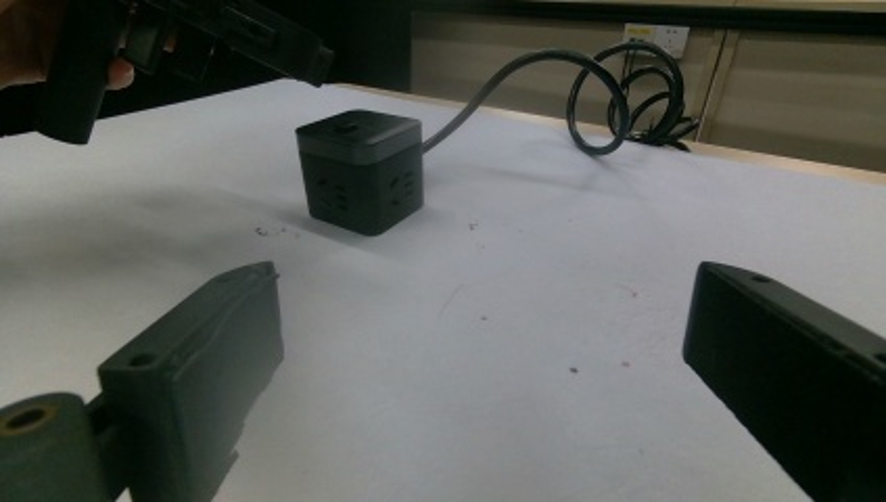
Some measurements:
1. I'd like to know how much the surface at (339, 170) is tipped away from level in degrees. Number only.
90
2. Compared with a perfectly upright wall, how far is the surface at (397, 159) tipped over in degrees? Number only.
1
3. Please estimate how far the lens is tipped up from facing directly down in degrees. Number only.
58
